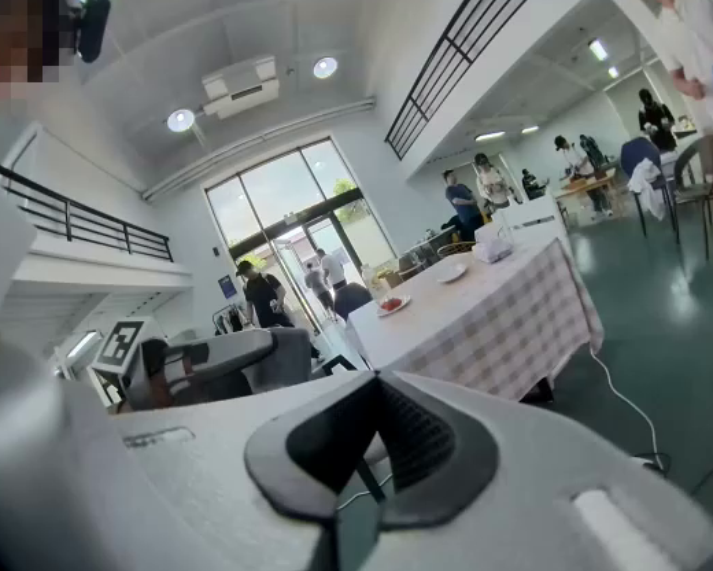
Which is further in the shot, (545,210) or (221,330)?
(221,330)

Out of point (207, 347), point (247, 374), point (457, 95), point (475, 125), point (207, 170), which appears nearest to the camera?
point (207, 347)

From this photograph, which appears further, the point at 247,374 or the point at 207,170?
the point at 207,170

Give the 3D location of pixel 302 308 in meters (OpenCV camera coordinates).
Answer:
(-1.202, 0.508, 4.580)

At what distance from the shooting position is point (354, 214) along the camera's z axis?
4.740 m

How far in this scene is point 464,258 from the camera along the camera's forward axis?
875mm

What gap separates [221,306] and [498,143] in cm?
803.8

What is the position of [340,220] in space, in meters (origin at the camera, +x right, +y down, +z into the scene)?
(-0.385, -1.516, 4.695)

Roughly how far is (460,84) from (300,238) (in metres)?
4.290

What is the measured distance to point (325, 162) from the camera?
463.0 cm

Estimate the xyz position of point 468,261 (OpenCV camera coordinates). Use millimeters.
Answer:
(476, -98, 803)

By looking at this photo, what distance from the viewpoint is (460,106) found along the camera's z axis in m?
2.412

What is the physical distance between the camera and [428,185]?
4751 mm

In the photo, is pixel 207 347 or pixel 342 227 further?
pixel 342 227

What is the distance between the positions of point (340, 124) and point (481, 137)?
3.538 m

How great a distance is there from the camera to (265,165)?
14.520 ft

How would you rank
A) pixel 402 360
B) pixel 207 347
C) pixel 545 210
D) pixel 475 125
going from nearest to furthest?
pixel 207 347 → pixel 402 360 → pixel 545 210 → pixel 475 125

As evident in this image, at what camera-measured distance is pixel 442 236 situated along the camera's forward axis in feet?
11.567

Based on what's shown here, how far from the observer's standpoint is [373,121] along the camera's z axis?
4526 millimetres

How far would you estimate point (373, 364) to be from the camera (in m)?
0.456

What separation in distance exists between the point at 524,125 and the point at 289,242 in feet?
21.318

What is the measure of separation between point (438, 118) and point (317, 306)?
4575 millimetres

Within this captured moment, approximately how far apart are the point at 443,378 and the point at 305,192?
499.8 centimetres
